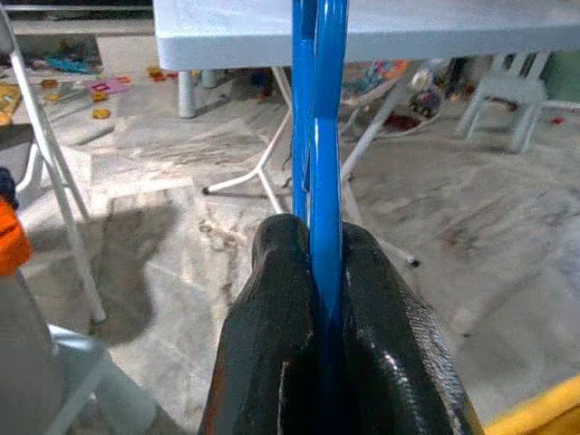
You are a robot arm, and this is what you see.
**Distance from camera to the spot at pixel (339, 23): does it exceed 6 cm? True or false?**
true

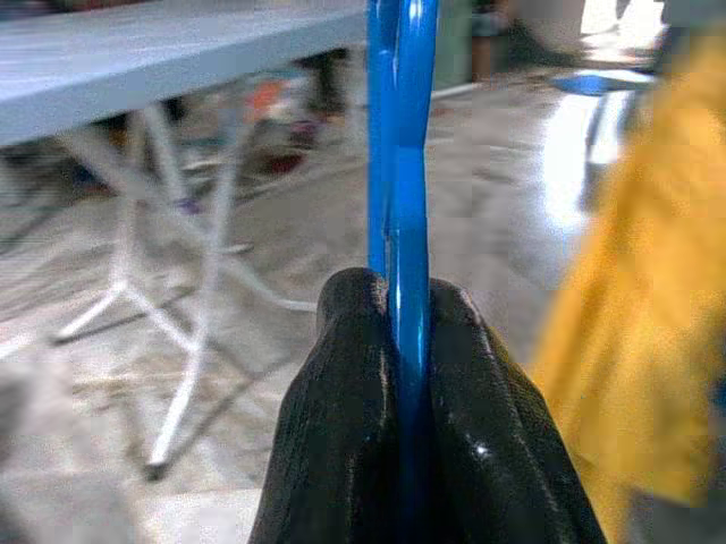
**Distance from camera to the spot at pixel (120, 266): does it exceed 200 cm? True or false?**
false

